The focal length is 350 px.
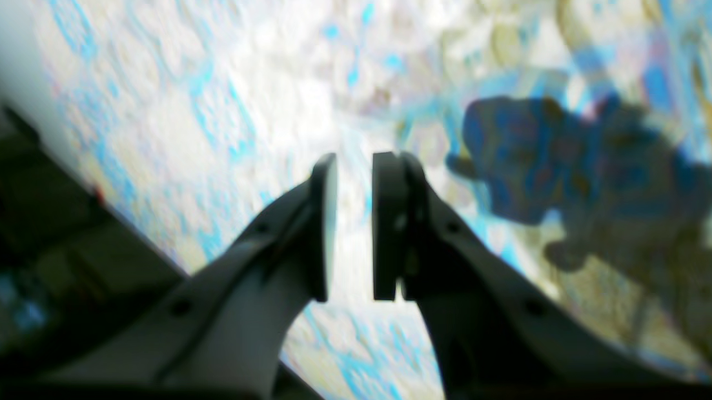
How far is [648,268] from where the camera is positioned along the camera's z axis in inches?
6.97

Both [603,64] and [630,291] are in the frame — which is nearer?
[603,64]

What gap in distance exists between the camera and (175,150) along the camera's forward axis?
45.2 centimetres

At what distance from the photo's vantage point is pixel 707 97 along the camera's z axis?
0.134 m

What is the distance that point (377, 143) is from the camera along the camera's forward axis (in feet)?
0.811

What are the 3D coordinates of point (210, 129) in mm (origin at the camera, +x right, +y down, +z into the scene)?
(-155, -75, 377)

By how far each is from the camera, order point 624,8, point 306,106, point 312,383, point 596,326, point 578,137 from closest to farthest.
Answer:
1. point 624,8
2. point 578,137
3. point 596,326
4. point 306,106
5. point 312,383

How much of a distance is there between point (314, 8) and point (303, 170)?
0.432 ft

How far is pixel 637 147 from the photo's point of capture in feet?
0.513

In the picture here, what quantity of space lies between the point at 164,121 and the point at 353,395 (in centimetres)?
42.4

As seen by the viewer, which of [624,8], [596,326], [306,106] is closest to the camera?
[624,8]

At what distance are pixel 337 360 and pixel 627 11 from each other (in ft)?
1.437

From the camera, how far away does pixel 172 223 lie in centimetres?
59.0

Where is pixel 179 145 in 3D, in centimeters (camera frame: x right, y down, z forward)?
(-21.9, -6.8, 44.1)

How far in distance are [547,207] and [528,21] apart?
0.099 m

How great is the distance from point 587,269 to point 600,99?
98 millimetres

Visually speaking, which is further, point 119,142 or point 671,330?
point 119,142

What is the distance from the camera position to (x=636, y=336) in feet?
0.648

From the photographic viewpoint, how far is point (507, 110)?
184mm

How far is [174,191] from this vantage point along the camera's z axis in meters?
0.521

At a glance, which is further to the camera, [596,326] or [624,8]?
[596,326]

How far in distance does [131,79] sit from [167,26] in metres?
0.138

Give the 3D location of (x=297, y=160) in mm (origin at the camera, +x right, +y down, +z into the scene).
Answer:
(-51, -35, 312)
